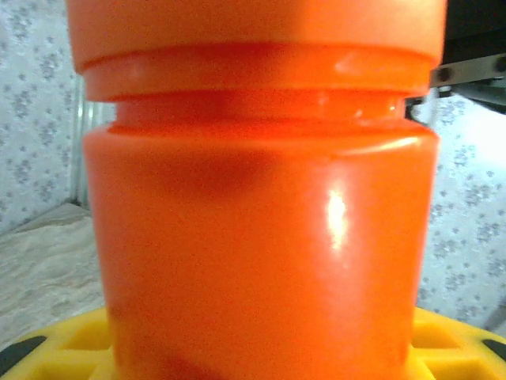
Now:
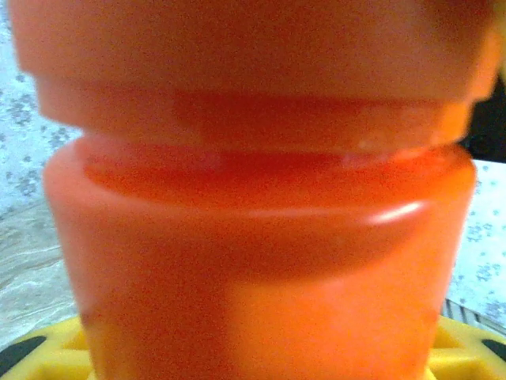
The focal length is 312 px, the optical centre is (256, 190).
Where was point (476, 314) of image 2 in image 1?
hidden
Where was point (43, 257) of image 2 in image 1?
out of view
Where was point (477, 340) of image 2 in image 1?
on the gripper
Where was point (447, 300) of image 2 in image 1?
hidden
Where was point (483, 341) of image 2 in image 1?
on the gripper
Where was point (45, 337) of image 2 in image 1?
on the gripper
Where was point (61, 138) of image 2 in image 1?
out of view
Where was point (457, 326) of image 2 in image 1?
on the gripper
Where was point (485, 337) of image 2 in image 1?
on the gripper
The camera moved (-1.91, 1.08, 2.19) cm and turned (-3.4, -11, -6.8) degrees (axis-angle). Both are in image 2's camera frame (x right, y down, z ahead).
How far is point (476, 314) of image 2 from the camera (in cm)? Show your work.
Same point in image 1: hidden, so can't triangulate
Depth ≈ 63.0 cm
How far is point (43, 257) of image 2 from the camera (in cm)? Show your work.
Same point in image 1: out of view, so can't triangulate
Depth ≈ 44.5 cm
